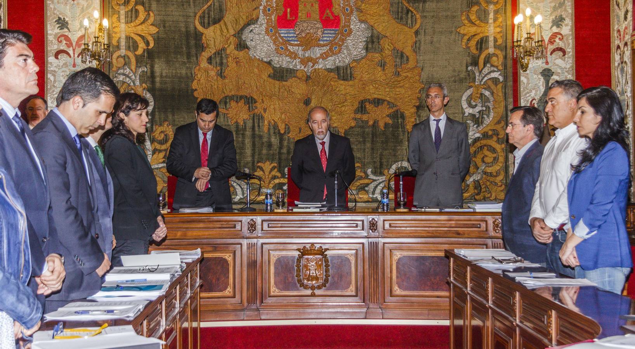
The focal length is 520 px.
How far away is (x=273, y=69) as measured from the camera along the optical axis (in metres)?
5.95

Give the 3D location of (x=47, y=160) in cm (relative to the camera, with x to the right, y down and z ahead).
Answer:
(-107, -6, 208)

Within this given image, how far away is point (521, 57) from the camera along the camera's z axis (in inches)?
203

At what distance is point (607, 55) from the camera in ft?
18.2

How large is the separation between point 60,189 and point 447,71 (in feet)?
15.5

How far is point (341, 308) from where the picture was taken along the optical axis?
4207 mm

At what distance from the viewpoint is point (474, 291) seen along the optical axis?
2.95 metres

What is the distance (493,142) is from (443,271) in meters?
2.23

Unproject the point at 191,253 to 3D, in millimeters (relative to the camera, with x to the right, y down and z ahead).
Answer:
(-751, 471, 3125)

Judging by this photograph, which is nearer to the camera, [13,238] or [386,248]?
[13,238]

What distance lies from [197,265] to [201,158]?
195 centimetres

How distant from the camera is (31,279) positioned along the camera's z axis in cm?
176

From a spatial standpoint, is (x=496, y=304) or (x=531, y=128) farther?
(x=531, y=128)

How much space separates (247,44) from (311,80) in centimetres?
84

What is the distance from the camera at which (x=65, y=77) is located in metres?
5.79

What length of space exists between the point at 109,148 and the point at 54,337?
1799 millimetres

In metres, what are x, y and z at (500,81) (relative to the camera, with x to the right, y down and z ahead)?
(2.06, -1.05, 5.89)

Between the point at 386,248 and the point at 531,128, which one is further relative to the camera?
the point at 386,248

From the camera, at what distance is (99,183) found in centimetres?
258

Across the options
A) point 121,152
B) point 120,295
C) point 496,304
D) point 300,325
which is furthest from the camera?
point 300,325

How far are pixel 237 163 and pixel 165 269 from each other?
326 centimetres

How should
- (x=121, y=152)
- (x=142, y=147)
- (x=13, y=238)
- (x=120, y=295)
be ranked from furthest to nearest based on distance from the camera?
1. (x=142, y=147)
2. (x=121, y=152)
3. (x=120, y=295)
4. (x=13, y=238)

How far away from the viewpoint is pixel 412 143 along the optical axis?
199 inches
